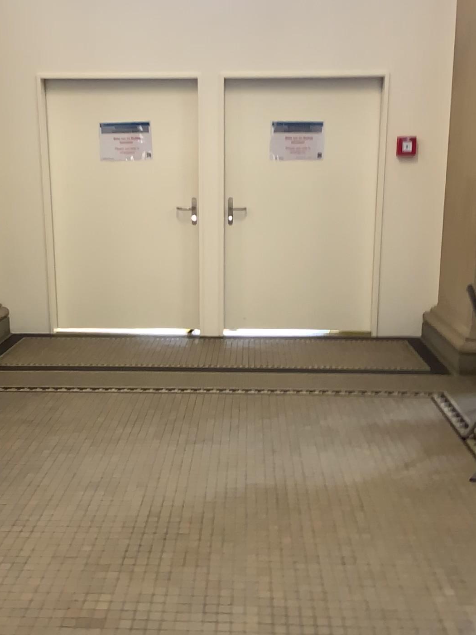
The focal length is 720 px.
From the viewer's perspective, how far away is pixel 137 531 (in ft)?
9.08

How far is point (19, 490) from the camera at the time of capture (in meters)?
3.09

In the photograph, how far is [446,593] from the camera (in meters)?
2.41

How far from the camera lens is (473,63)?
4698mm

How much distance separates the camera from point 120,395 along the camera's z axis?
434 cm

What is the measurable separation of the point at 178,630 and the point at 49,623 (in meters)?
0.40

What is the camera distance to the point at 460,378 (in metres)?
4.63

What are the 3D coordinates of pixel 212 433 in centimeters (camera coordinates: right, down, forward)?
(-13, 60, 377)

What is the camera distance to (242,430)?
12.5 feet

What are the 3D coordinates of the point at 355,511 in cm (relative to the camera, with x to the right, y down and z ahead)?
(47, 78, 294)

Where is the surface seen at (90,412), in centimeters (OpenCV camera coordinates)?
(-83, 54, 405)

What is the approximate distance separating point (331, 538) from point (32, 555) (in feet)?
3.60

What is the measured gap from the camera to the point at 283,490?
3.11 meters

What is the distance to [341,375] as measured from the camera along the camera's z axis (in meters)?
4.70

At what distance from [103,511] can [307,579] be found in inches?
35.6
